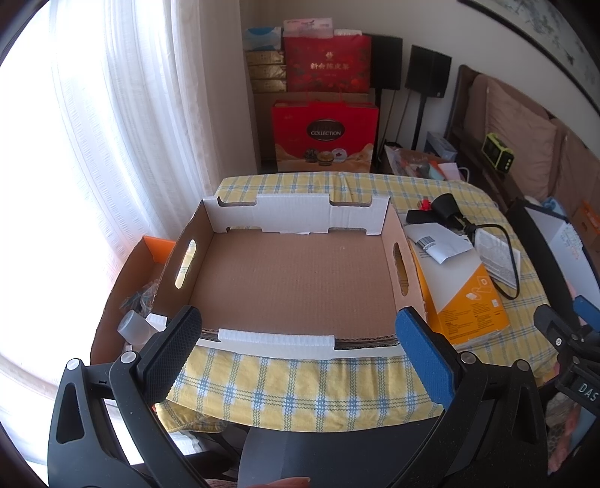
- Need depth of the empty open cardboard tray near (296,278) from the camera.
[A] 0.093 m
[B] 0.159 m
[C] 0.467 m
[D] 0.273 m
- [D]
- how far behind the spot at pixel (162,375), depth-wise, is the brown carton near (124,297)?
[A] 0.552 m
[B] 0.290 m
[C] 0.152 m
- [B]
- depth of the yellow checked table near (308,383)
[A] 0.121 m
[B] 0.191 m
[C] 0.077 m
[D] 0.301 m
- [B]
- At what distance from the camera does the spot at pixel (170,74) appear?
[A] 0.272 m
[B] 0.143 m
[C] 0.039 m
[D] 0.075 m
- [A]
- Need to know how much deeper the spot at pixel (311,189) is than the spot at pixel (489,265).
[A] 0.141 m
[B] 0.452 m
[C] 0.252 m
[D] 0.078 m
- [A]
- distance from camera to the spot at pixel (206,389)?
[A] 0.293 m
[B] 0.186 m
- [B]
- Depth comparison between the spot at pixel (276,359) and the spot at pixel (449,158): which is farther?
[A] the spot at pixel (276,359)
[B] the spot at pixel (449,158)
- [B]
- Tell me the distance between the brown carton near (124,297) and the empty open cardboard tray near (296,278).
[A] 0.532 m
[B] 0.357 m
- [B]
